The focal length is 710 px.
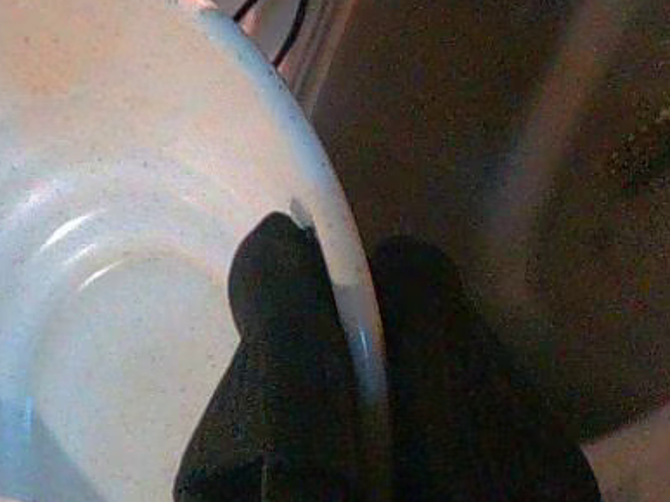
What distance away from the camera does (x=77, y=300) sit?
0.16m

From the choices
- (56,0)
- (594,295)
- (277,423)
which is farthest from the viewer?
(594,295)

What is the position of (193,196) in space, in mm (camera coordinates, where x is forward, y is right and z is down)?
(135, -28, -10)

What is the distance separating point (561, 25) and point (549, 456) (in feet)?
1.42

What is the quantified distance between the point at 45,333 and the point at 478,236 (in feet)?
1.02

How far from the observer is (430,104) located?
1.427 ft

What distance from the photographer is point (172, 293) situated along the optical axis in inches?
5.66

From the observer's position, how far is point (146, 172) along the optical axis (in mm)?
140

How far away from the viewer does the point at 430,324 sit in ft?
0.24

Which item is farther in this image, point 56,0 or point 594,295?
point 594,295

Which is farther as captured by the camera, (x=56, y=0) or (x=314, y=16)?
(x=314, y=16)

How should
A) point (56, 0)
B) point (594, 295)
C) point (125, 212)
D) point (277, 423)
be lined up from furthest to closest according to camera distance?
point (594, 295) > point (125, 212) > point (56, 0) > point (277, 423)

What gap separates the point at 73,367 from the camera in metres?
0.16

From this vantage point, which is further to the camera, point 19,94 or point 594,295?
point 594,295

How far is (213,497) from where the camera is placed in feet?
0.21

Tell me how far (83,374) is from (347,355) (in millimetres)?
103

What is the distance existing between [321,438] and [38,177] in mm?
119

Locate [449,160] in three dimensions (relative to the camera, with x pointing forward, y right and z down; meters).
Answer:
(0.440, 0.071, -0.055)

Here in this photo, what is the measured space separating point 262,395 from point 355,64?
37.9 centimetres

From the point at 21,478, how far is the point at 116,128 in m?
0.09

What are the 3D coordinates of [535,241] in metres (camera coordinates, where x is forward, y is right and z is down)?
(0.426, 0.120, -0.005)

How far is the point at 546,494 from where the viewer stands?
2.45 inches

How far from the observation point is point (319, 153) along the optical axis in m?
0.08
